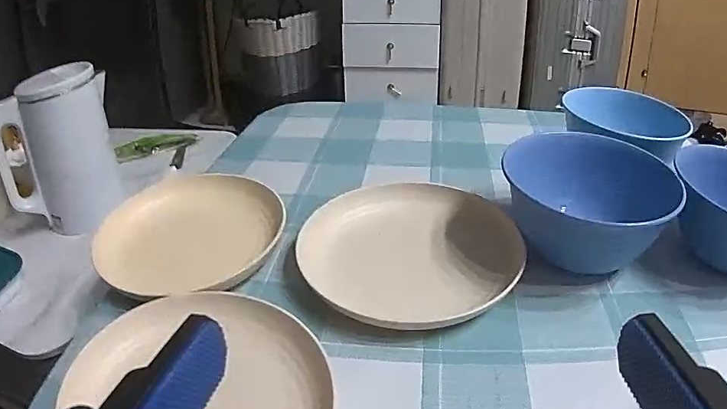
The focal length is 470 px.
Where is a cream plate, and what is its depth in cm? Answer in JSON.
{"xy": [407, 257], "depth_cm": 42.4}
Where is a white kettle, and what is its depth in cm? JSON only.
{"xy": [53, 109], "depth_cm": 47.8}
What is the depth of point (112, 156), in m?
0.604
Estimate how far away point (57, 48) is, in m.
1.617
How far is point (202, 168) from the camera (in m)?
0.749
